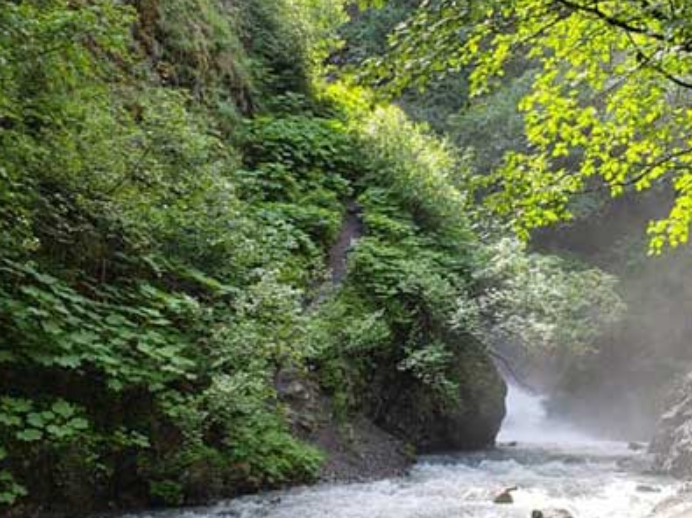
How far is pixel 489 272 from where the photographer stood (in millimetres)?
15922

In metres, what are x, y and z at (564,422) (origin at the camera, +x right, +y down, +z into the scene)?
(8.22, 6.12, 24.54)

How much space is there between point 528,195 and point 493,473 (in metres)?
9.40

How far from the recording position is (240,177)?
13838mm

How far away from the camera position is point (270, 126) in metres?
16.7

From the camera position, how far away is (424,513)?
8288 millimetres

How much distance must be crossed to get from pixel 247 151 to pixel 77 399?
29.5ft

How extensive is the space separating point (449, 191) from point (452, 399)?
19.9 ft

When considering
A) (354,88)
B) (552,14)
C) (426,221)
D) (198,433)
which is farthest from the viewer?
(426,221)

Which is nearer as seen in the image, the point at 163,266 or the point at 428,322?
the point at 163,266

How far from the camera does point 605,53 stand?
3.70 meters

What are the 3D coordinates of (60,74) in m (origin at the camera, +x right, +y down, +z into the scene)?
(-3.12, -2.03, 7.98)

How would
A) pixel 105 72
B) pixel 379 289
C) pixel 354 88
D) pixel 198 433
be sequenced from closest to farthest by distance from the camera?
pixel 354 88
pixel 198 433
pixel 105 72
pixel 379 289

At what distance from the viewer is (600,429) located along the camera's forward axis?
2377 centimetres

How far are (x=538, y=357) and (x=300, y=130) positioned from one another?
42.9 ft

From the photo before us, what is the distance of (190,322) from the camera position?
364 inches

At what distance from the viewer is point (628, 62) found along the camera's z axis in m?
3.52

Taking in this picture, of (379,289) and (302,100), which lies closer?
(379,289)

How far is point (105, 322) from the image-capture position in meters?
8.22

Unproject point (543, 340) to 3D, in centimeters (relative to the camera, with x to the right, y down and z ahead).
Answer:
(474, 195, 1577)

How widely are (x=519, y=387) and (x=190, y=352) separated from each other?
62.6 ft

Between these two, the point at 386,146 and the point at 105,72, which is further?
the point at 386,146

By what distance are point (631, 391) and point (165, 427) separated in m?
19.6
